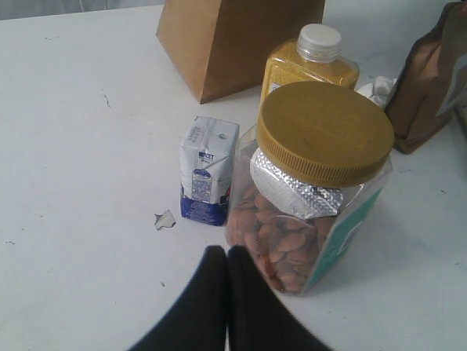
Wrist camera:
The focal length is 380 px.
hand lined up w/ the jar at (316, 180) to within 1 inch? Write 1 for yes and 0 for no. 0
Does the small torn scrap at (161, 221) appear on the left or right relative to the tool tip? left
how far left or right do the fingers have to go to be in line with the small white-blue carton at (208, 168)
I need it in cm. left by 1.3 centimeters
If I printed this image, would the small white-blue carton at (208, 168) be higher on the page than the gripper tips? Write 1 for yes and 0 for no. 1
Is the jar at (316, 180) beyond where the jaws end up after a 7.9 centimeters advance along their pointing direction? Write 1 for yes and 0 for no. 1
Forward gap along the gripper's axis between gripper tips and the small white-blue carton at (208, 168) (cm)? 20.6 centimeters
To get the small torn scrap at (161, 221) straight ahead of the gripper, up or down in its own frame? down
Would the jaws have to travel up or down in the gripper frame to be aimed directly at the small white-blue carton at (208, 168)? down
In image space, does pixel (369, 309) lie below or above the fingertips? below
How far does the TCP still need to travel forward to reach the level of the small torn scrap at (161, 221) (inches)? 9.4 inches
